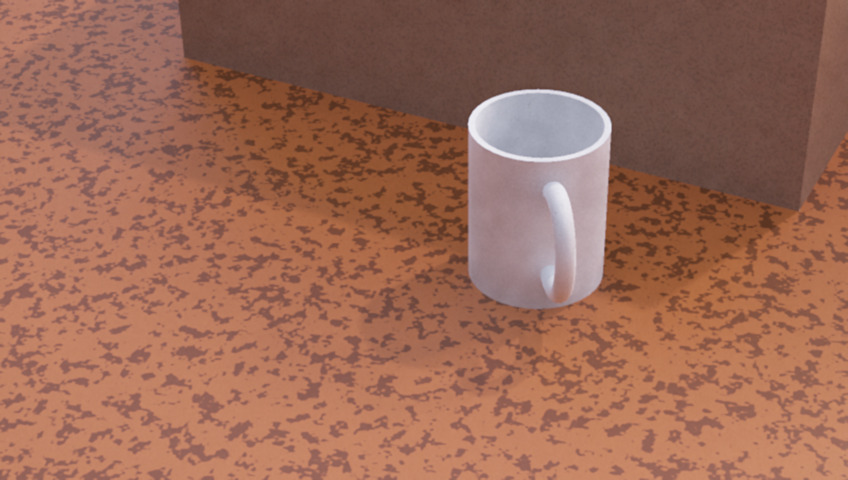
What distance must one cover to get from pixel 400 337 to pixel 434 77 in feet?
0.699

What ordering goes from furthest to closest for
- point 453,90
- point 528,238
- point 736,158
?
point 453,90 → point 736,158 → point 528,238

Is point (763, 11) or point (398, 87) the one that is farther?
point (398, 87)

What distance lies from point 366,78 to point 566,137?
18.8 centimetres

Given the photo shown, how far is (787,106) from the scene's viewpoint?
0.872 m

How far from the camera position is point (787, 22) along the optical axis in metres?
0.847

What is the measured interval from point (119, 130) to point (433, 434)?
0.331 m

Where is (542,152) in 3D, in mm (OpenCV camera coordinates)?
(61, -45, 857)

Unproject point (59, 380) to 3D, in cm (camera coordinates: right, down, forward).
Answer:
(-17.2, 6.6, 79.0)

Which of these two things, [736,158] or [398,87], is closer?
[736,158]

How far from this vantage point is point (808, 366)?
79.1cm

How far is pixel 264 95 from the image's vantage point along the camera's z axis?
1.015 metres

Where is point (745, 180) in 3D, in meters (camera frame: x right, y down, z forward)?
(0.175, -0.032, 0.907)

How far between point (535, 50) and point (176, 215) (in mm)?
218

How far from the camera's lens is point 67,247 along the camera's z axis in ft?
2.895

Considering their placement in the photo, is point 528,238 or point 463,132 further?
point 463,132

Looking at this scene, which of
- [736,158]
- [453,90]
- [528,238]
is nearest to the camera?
[528,238]

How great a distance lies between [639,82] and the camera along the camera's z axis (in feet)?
2.976

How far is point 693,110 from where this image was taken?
90.0 centimetres

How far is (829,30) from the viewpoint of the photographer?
854 mm

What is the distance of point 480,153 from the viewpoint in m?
0.800

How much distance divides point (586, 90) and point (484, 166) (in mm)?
147

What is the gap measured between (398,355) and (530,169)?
0.110 m
